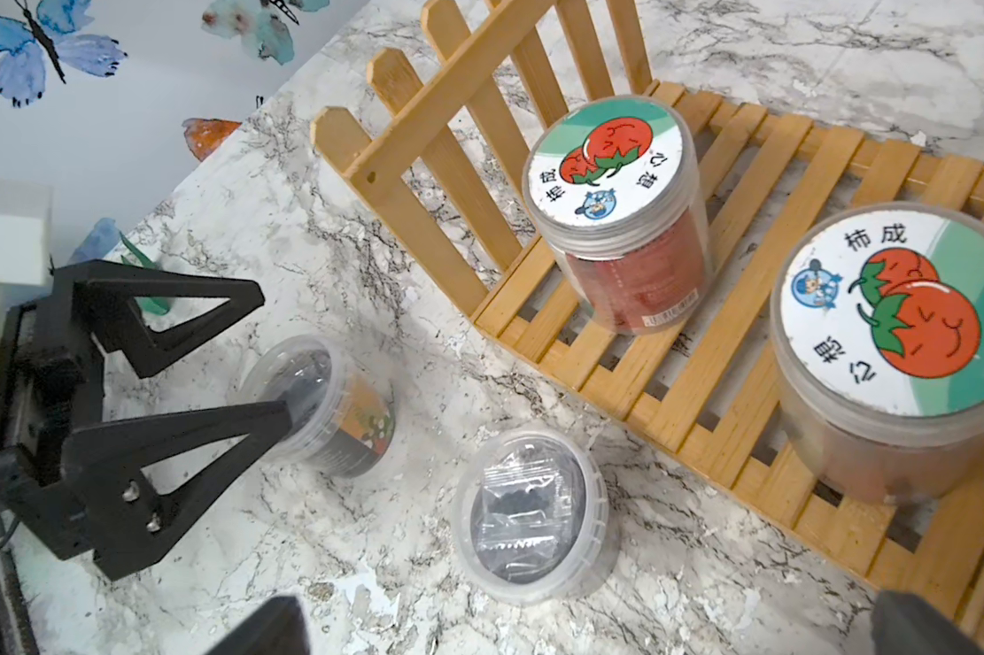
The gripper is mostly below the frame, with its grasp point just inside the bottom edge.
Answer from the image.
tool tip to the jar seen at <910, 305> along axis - 11.6 cm.
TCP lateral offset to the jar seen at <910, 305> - Right: 11.1 cm.
